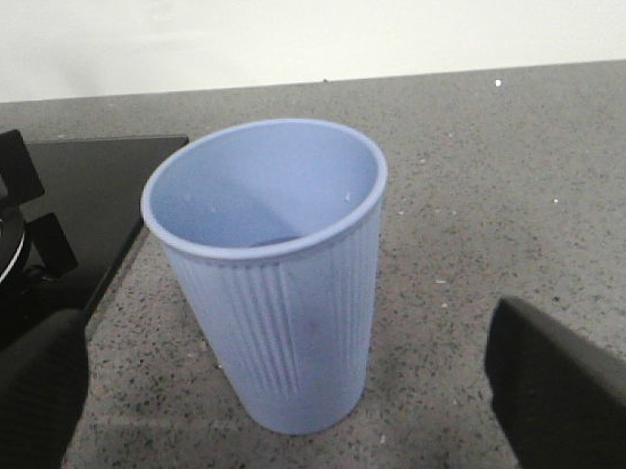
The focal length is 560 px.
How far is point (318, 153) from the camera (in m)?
0.221
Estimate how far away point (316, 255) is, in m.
0.161
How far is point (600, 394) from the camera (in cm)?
7.5
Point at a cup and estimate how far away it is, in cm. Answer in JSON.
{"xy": [269, 274], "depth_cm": 16.0}
